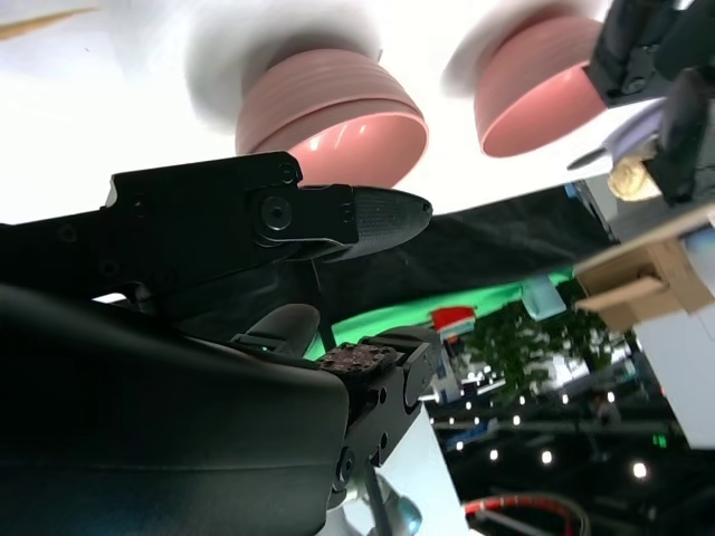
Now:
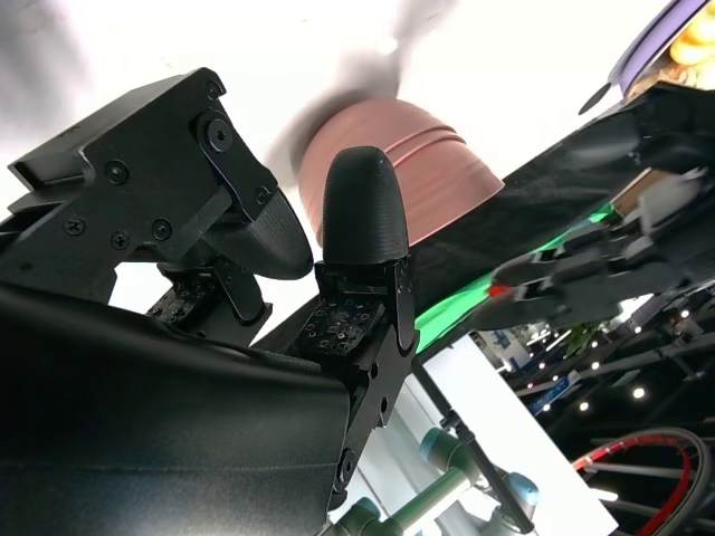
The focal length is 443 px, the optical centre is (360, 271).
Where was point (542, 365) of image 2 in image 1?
[468, 406]
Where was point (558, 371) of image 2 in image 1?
[481, 415]
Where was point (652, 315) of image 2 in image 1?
[582, 390]
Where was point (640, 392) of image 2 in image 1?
[548, 457]
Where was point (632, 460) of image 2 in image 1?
[520, 517]
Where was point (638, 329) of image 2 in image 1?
[565, 400]
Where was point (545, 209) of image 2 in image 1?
[511, 253]
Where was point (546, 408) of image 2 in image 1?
[459, 446]
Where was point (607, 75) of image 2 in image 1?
[602, 139]
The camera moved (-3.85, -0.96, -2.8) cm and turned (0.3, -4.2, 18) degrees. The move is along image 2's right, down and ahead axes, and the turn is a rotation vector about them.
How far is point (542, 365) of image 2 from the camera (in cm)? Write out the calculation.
Match in image 1: (468, 406)
Lens distortion: small
Corrected for the turn = (468, 406) rotated by (-0.3, 4.2, -18) degrees = (541, 366)
Parallax in x = 541 - 542 = -1 px, too small to triangulate
Depth: about 476.0 cm
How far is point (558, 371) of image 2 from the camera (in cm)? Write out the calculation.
Match in image 1: (481, 415)
Lens distortion: small
Corrected for the turn = (481, 415) rotated by (-0.3, 4.2, -18) degrees = (557, 371)
Parallax in x = 557 - 558 = -1 px, too small to triangulate
Depth: about 470.1 cm
